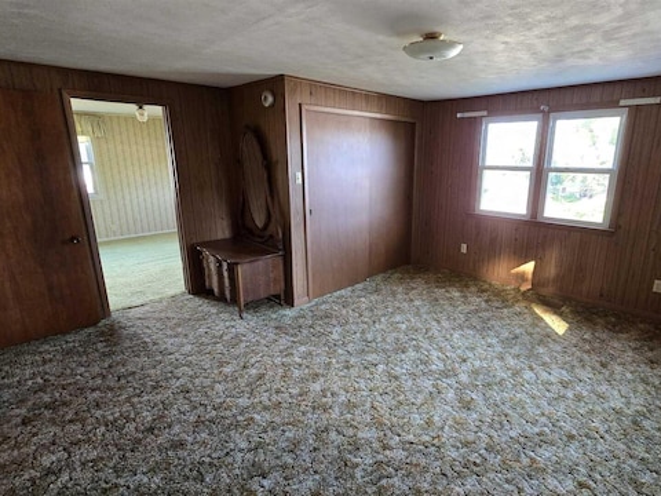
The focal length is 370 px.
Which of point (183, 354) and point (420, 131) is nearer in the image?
point (183, 354)

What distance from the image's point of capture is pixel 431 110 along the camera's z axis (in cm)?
479

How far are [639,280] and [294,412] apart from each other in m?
3.48

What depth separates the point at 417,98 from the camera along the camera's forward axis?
458cm

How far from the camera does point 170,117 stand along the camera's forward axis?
386cm

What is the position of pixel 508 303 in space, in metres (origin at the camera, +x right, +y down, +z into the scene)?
(1.94, 0.60, 3.79)

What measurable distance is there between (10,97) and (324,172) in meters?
2.58

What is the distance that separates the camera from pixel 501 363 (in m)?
2.71

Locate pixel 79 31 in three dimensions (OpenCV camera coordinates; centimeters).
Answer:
(-144, -125, 226)

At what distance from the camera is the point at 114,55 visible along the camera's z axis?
283 cm

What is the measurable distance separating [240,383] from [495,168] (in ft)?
11.9

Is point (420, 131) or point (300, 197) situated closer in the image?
point (300, 197)

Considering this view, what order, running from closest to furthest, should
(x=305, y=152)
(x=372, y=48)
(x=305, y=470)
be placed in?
(x=305, y=470), (x=372, y=48), (x=305, y=152)

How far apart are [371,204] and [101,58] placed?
2896 mm

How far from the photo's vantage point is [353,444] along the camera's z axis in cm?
202

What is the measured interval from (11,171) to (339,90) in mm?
2902

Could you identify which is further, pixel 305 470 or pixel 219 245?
pixel 219 245

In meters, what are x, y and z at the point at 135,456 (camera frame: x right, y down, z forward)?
(-1.01, 1.10, 2.04)

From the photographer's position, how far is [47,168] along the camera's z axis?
330cm

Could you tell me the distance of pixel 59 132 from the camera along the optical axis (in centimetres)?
331

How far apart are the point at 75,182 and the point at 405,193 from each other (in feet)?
11.9

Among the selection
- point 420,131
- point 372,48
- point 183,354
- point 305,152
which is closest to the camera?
point 372,48

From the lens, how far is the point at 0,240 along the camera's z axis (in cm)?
316
